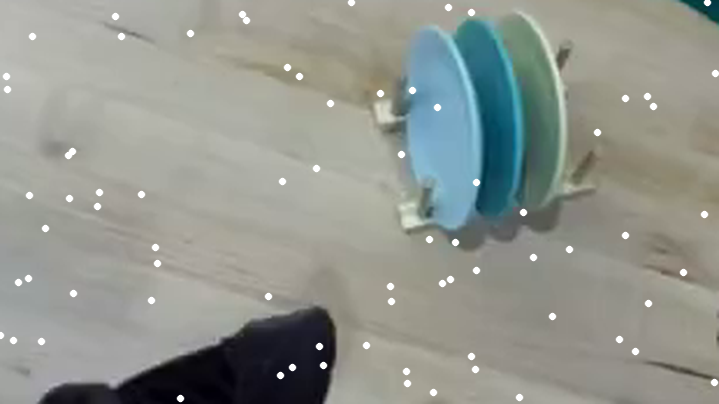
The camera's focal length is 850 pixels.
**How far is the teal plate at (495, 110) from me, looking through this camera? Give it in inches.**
17.7

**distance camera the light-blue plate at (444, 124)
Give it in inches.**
18.3

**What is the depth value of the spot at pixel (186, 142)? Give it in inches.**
21.7

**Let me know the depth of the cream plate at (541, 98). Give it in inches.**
17.6

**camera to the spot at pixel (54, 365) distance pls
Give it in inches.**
20.2

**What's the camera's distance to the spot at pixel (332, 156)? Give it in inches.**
21.6

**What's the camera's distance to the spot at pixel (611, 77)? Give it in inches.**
22.3

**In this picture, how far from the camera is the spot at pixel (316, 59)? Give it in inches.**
22.3

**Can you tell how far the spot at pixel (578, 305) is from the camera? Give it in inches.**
20.6

